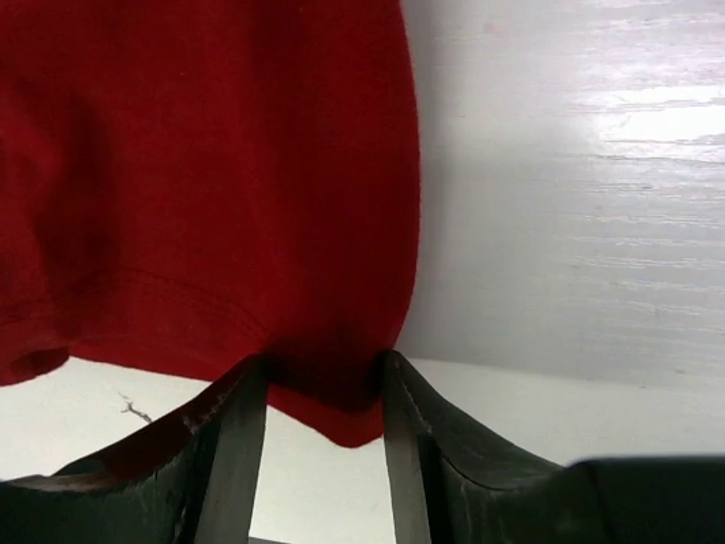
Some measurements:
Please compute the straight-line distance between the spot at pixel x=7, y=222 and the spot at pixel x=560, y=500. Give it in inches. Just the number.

5

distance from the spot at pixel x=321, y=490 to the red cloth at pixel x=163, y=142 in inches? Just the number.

5

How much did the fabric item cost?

The photo can't show that.

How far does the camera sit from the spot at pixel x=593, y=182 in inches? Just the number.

5

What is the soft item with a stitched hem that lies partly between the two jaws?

It is a piece of red cloth, possibly a garment.

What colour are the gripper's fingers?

The gripper's fingers are black.

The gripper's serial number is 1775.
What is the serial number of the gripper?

It is 1775.

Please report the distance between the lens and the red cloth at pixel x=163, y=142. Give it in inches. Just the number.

5

